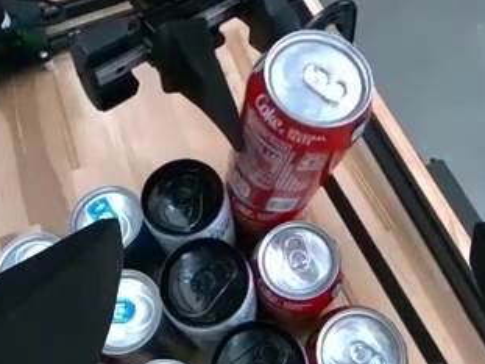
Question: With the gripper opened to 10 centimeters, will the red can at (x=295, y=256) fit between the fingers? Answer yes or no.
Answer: yes

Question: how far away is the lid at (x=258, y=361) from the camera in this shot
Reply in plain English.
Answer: It's roughly 27.8 centimeters from the lens.

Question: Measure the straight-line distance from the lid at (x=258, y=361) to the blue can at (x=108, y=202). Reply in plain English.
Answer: About 15.0 centimeters, straight-line.

